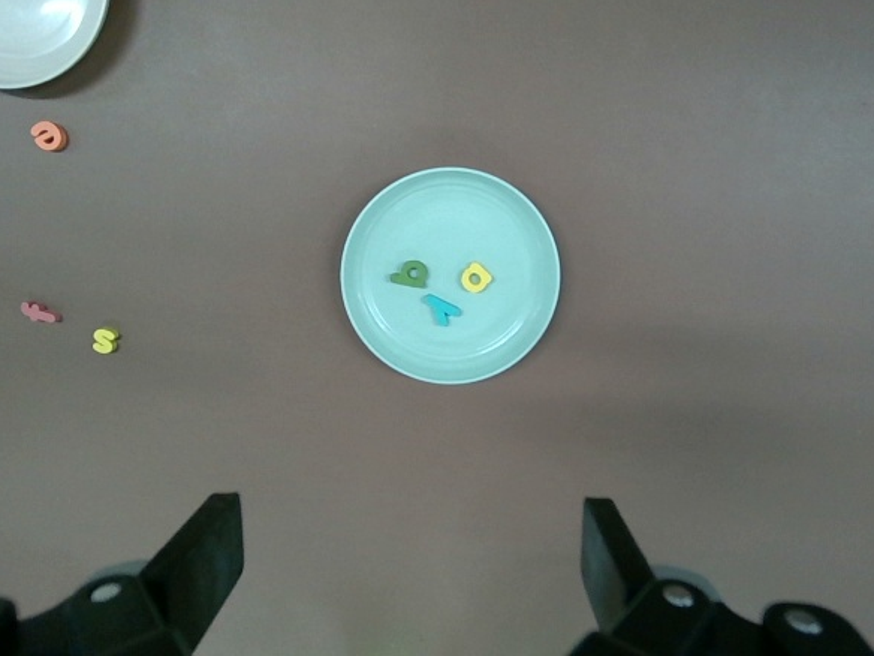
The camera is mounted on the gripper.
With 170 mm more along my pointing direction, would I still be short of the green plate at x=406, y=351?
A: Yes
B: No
A
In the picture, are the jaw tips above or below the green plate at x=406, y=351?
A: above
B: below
B
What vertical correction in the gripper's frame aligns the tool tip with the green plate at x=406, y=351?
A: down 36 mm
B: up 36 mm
A
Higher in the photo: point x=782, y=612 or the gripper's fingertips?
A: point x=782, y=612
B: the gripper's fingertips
B
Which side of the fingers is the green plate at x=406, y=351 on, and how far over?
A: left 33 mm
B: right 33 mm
A
